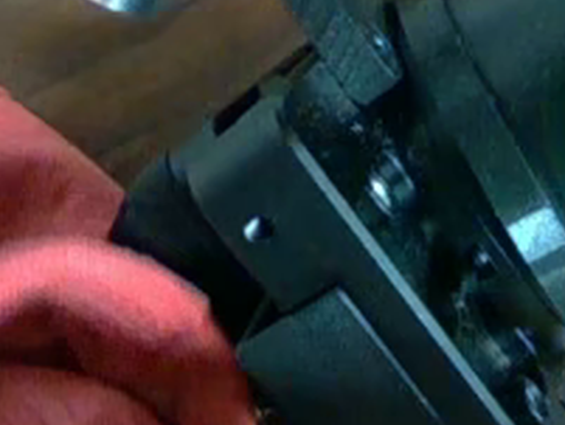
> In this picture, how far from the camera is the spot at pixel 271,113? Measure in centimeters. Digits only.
10.3
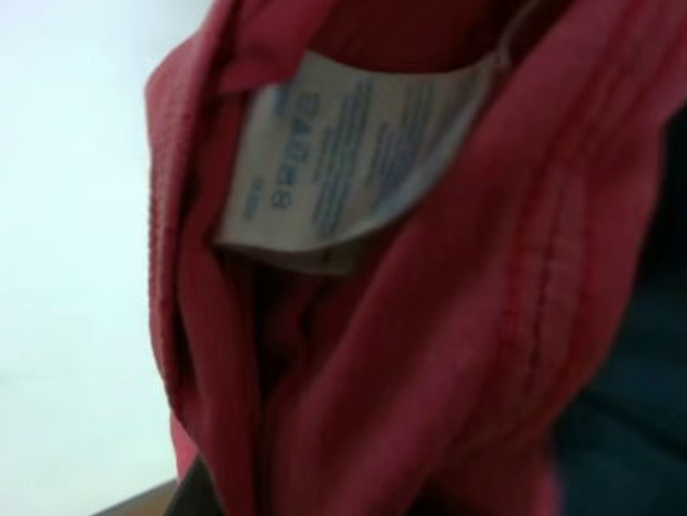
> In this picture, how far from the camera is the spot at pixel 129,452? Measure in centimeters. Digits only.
40.3
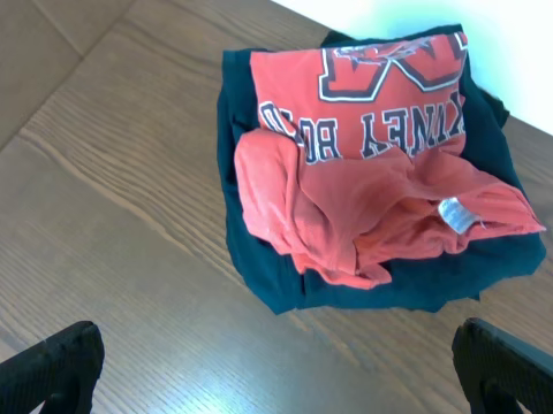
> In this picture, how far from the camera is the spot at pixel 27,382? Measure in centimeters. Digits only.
6.8
